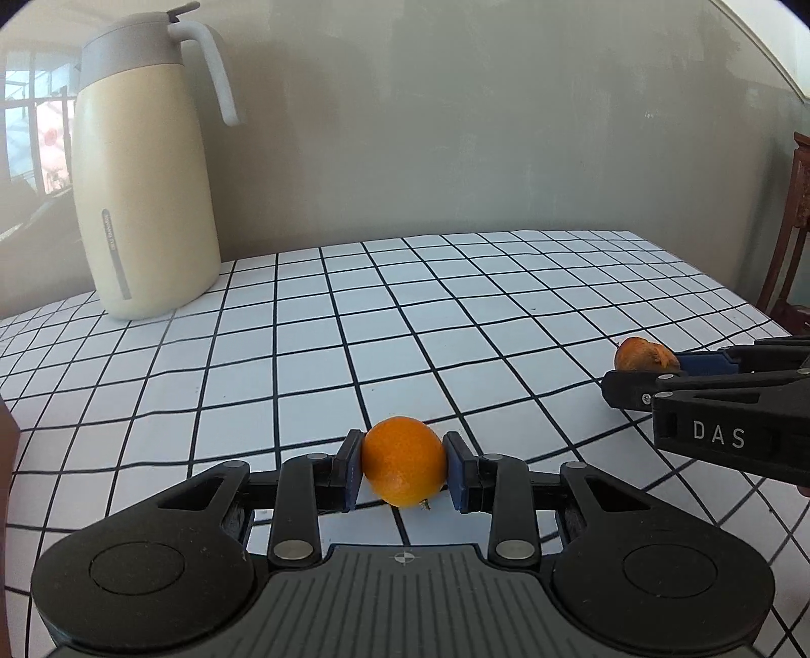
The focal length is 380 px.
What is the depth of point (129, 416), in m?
0.18
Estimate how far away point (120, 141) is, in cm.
19.3
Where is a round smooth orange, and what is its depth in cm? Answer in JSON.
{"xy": [404, 460], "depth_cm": 12.6}
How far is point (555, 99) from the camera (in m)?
0.39
